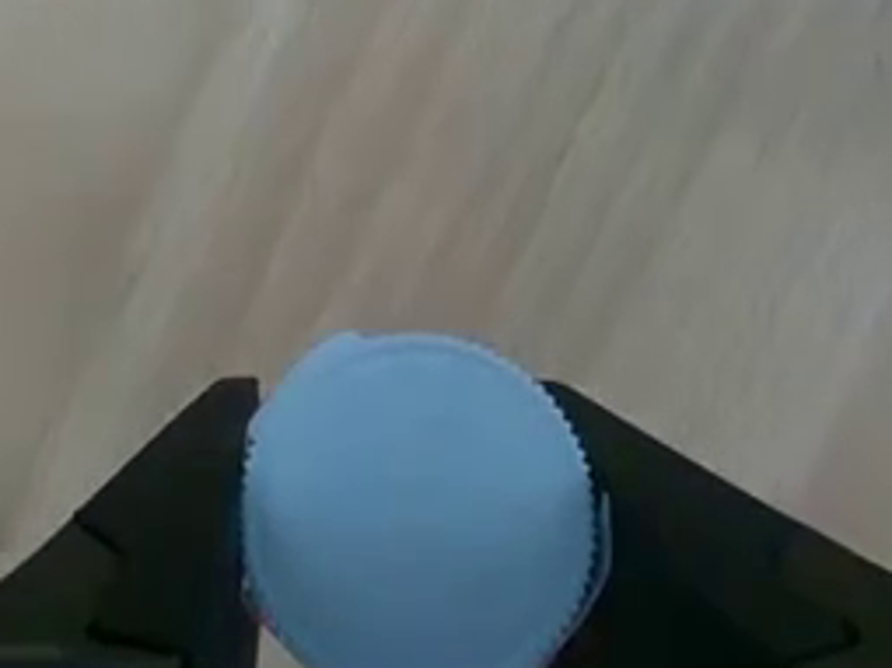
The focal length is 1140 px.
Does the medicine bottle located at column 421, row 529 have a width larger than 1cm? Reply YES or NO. YES
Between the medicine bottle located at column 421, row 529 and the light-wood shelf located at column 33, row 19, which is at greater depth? light-wood shelf
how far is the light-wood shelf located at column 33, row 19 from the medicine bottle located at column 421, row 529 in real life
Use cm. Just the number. 13.2
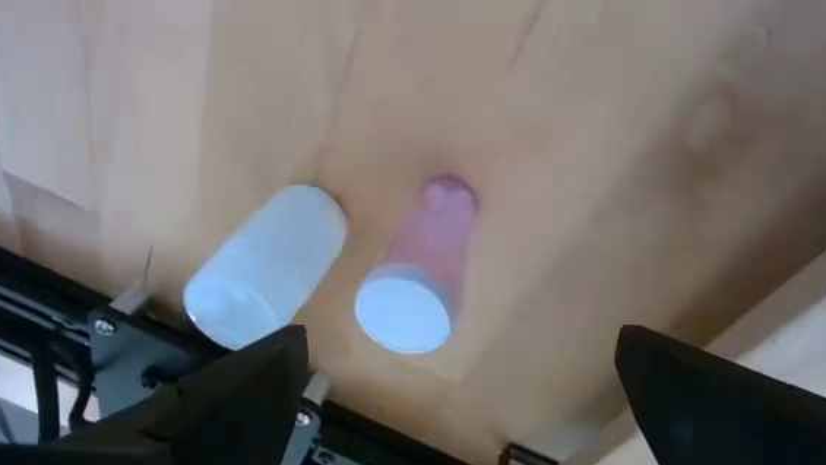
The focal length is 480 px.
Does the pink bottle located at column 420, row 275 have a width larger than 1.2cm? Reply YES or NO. YES
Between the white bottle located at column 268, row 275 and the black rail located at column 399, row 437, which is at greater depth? black rail
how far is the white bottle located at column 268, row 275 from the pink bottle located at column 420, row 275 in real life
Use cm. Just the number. 5.4
